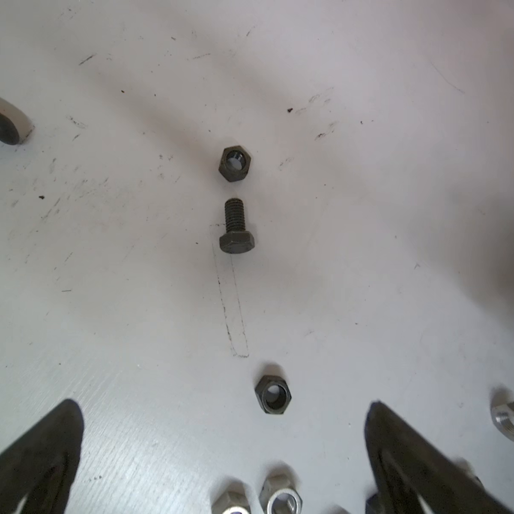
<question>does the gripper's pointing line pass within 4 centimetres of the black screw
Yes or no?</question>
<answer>Yes.</answer>
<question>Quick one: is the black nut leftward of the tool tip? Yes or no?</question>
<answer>No.</answer>
